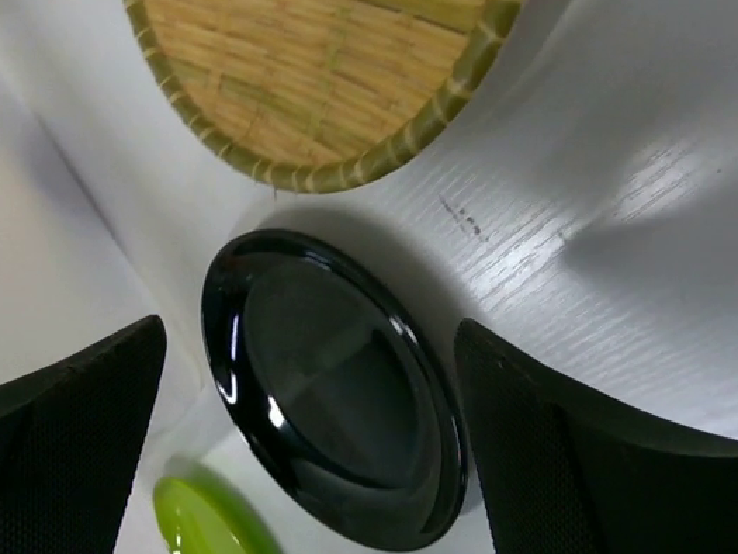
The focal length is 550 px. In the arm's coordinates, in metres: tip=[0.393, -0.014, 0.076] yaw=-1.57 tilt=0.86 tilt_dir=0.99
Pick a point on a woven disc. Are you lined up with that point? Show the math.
Woven disc: at (315, 51)
Where the gripper would land, going straight down: (435, 261)
Gap right in the picture: about -0.045 m
Gap up in the picture: about 0.066 m
Picture right, in the arm's axes = (cos(yaw), sin(yaw)) = (cos(-1.57), sin(-1.57)) = (0.001, -1.000)
Picture up, in the arm's axes = (-sin(yaw), cos(yaw)) = (1.000, 0.001)
Move = gap right * picture right + gap up * picture up = -0.045 * (0.001, -1.000) + 0.066 * (1.000, 0.001) = (0.066, 0.045) m
New position = tip + move = (0.393, -0.014) + (0.066, 0.045) = (0.459, 0.031) m
Distance to move = sqrt(0.066^2 + 0.045^2) = 0.080 m
Lined up (within 0.02 m)? 0.080 >= 0.02, so no
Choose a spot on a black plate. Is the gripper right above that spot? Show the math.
Black plate: at (335, 388)
Where the gripper would land, going straight down: (435, 261)
Gap right in the picture: about -0.040 m
Gap up in the picture: about -0.072 m
Picture right, in the arm's axes = (cos(yaw), sin(yaw)) = (cos(-1.57), sin(-1.57)) = (0.001, -1.000)
Picture up, in the arm's axes = (-sin(yaw), cos(yaw)) = (1.000, 0.001)
Move = gap right * picture right + gap up * picture up = -0.040 * (0.001, -1.000) + (-0.072) * (1.000, 0.001) = (-0.072, 0.040) m
New position = tip + move = (0.393, -0.014) + (-0.072, 0.040) = (0.321, 0.026) m
Distance to move = sqrt((-0.072)^2 + 0.040^2) = 0.082 m
Lined up (within 0.02 m)? 0.082 >= 0.02, so no
